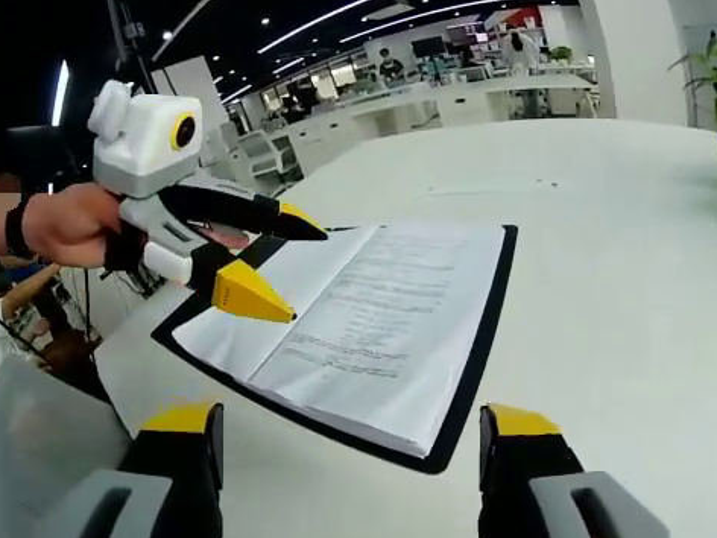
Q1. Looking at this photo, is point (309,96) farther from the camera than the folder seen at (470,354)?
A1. yep

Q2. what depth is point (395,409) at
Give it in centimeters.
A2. I'd say 21.3 cm.

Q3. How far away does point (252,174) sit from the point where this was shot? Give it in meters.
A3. Around 3.392 m.

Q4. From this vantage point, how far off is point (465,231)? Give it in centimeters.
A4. Roughly 39.5 cm.

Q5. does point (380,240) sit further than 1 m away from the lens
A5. nope

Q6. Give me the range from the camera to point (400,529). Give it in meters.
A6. Around 0.147 m.

